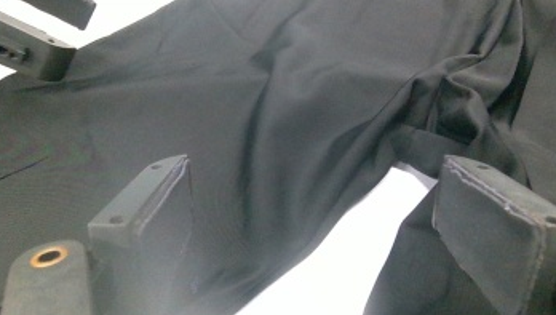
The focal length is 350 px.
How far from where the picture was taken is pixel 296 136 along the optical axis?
172 mm

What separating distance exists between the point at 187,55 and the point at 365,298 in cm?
17.1

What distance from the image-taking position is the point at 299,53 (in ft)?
0.682

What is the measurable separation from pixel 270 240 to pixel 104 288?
8.7 cm

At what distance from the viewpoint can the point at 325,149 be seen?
16.6cm

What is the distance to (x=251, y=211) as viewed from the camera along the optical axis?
0.151 meters

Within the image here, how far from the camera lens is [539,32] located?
20.1cm

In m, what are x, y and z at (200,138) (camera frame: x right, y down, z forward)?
(-0.039, -0.010, 0.177)

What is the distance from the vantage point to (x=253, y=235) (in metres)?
0.145

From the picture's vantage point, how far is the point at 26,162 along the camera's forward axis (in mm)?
178

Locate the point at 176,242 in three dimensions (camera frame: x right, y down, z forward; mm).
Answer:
(-24, 20, 84)

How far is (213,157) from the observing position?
170mm

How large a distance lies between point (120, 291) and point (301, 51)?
0.577 feet

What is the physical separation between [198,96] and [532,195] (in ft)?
0.532

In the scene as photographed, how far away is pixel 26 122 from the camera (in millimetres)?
195

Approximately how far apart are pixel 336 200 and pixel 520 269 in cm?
8.6

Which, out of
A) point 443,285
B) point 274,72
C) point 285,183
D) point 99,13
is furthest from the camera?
point 99,13

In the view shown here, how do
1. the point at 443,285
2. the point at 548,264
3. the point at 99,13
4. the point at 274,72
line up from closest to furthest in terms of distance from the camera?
the point at 548,264 → the point at 443,285 → the point at 274,72 → the point at 99,13

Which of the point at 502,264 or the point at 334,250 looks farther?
the point at 334,250

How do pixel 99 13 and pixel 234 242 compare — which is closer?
pixel 234 242

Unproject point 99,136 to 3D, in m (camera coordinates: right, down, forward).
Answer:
(-0.094, -0.011, 0.184)

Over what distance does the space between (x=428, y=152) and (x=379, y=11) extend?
0.396 feet

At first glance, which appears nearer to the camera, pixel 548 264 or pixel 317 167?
pixel 548 264
